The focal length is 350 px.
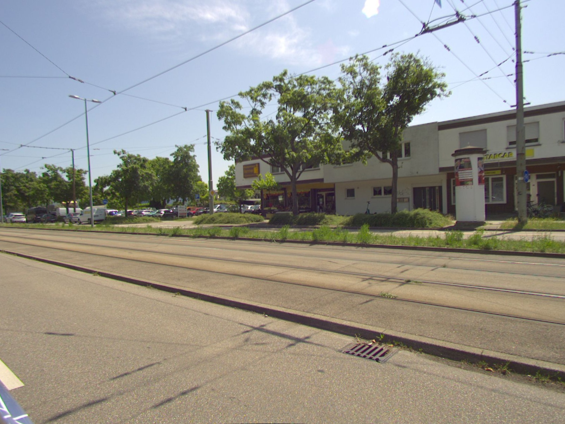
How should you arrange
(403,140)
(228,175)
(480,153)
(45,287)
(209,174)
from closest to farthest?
(45,287) → (480,153) → (403,140) → (209,174) → (228,175)

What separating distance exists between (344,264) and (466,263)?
2.78 meters

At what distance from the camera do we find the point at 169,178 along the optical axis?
46209 millimetres

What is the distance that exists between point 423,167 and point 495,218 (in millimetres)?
6143

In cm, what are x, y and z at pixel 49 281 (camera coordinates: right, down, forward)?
(-541, 157, 801)

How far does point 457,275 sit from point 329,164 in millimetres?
21744

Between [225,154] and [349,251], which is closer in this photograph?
[349,251]

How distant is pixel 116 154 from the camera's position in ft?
151

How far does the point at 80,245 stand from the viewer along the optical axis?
16239mm

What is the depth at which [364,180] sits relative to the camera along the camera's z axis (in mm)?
30381

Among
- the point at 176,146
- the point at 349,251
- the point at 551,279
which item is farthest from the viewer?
the point at 176,146

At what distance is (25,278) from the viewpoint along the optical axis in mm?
8318

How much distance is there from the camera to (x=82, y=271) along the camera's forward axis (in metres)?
9.34

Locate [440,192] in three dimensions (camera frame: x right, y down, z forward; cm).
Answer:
(1274, -151, 2881)

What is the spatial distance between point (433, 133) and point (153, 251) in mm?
22252

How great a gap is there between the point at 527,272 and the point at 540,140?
20163mm

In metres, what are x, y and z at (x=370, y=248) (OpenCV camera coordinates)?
(2.80, 1.12, 11.27)

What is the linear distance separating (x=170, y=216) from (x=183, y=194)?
13.5 ft

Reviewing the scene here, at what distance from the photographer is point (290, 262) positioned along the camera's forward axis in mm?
9284

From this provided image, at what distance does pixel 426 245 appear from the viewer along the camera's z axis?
10.5 metres

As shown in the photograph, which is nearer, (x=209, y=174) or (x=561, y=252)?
(x=561, y=252)

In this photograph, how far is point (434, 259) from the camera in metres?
9.00

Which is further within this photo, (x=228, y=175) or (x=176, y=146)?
(x=228, y=175)
